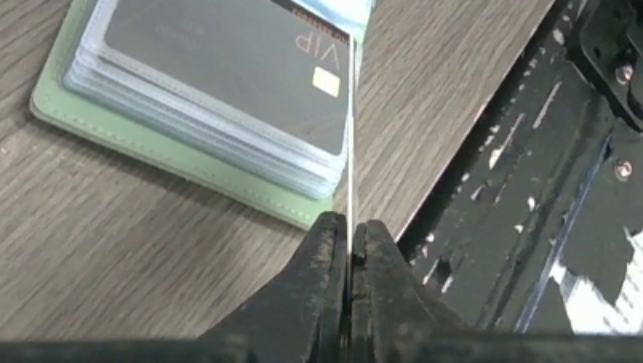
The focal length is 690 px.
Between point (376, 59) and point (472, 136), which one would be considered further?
point (472, 136)

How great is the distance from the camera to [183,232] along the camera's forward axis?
0.725 ft

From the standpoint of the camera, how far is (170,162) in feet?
0.701

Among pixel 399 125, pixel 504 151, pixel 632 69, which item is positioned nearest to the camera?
pixel 399 125

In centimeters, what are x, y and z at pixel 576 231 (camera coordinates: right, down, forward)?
(12.2, 2.4, 32.6)

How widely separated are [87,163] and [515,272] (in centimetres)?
18.4

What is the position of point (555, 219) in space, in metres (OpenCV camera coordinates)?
(0.111, 0.018, 0.321)

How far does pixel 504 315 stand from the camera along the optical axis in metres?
0.289

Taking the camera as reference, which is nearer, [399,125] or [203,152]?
[203,152]

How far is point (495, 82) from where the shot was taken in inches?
12.66

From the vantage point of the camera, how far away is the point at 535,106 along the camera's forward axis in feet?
1.100

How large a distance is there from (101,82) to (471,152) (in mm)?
169

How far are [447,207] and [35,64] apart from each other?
0.542 feet

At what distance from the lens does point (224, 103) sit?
0.217 m

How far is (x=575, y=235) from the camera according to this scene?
324 mm

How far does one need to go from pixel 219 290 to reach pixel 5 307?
0.062 meters

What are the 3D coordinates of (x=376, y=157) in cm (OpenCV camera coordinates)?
(2.2, -1.0, 27.2)

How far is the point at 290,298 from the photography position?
98 mm

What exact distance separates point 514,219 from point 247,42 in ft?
0.490

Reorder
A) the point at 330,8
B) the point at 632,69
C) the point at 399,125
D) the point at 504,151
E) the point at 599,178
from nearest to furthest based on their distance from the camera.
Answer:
the point at 330,8, the point at 399,125, the point at 504,151, the point at 599,178, the point at 632,69

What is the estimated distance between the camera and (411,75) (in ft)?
0.962

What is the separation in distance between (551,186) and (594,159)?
0.126 ft
